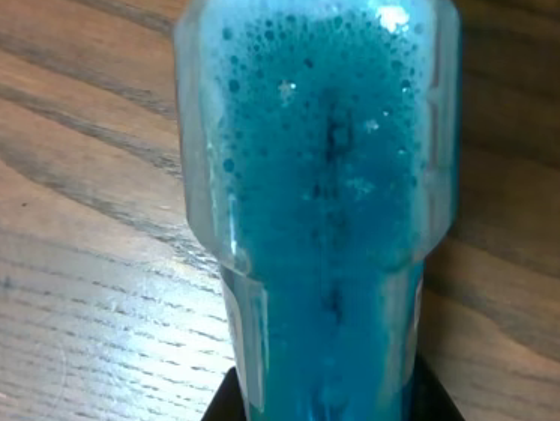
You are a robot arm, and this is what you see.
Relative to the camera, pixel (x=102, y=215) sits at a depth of 13.2 cm.
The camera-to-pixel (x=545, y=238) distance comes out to 11.6 cm.
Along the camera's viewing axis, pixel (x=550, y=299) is 11.9 cm out.
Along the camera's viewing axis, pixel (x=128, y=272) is 13.4 cm out.
